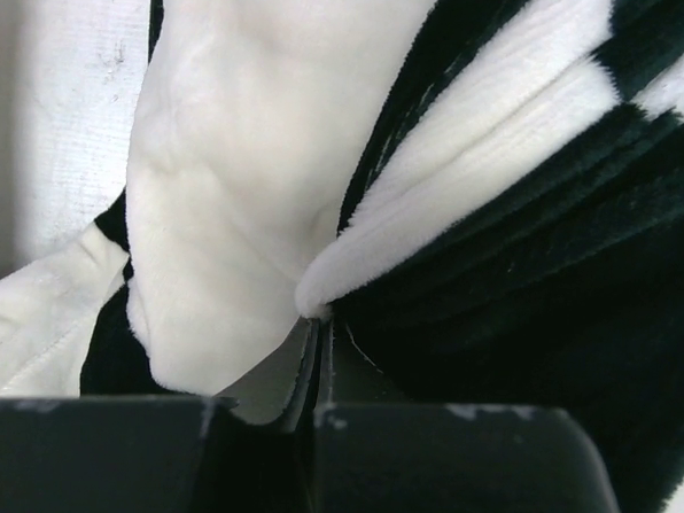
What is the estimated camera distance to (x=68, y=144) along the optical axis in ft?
0.849

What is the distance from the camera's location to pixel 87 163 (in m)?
0.261

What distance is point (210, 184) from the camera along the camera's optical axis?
166 mm

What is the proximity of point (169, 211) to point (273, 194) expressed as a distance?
0.047m

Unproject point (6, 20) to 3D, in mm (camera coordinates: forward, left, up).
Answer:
(235, 174, 122)

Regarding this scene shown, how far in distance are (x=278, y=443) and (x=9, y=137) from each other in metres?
0.277

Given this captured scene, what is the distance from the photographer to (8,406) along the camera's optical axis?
33mm

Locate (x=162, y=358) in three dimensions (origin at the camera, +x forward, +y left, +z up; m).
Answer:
(0.174, 0.070, -0.040)

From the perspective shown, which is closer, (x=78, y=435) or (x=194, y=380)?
(x=78, y=435)

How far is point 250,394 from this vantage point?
0.078m

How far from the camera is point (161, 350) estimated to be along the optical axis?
174 mm

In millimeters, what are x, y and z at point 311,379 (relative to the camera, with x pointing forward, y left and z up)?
(89, 6, -24)

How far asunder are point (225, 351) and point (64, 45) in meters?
0.206

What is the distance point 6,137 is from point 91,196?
0.050m

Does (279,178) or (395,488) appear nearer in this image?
(395,488)

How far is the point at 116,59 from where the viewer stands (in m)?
0.258

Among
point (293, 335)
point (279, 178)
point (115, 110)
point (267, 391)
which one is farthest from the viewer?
point (115, 110)

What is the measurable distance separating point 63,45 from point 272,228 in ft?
0.630

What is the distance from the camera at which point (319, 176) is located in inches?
5.96

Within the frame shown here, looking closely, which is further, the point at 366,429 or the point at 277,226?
the point at 277,226

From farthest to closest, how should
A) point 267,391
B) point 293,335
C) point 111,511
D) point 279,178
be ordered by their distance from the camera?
1. point 279,178
2. point 293,335
3. point 267,391
4. point 111,511

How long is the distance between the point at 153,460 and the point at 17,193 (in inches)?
11.29

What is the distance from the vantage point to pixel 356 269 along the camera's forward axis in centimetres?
12.6
